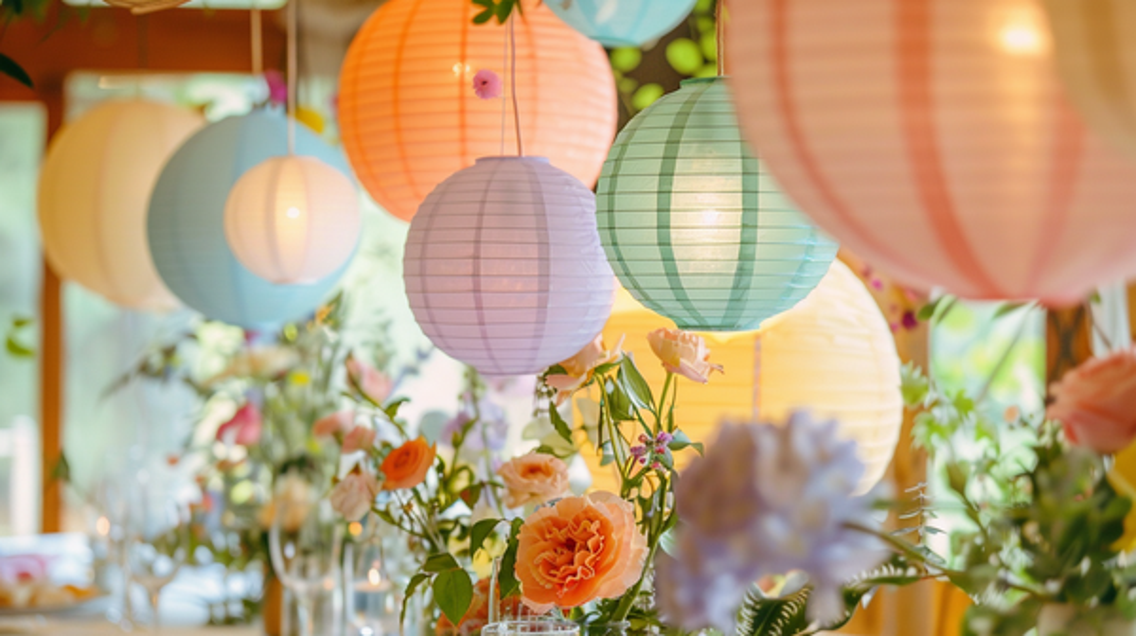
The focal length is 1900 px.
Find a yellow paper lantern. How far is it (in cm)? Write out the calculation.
Position in the image: (786, 371)
Endpoints: (608, 341), (896, 368)
Apparent size = √((896 - 608)² + (368 - 341)²) = 289 px
Actual size ≈ 34.8 cm
Depth = focal length · actual size / apparent size = 1900 · 34.8 / 289 = 228.8 cm
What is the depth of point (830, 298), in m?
2.310
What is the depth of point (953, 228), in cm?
144.0
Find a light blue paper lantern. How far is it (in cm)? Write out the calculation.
Position in the image: (205, 222)
Endpoints: (226, 120), (230, 322)
Apparent size = √((230 - 226)² + (322 - 120)²) = 202 px
Actual size ≈ 29.3 cm
Depth = focal length · actual size / apparent size = 1900 · 29.3 / 202 = 275.6 cm
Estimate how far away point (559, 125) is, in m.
2.362
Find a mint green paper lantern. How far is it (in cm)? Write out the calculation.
Position in the image: (703, 218)
Endpoints: (639, 114), (767, 317)
Apparent size = √((767 - 639)² + (317 - 114)²) = 240 px
Actual size ≈ 24.6 cm
Depth = focal length · actual size / apparent size = 1900 · 24.6 / 240 = 194.8 cm
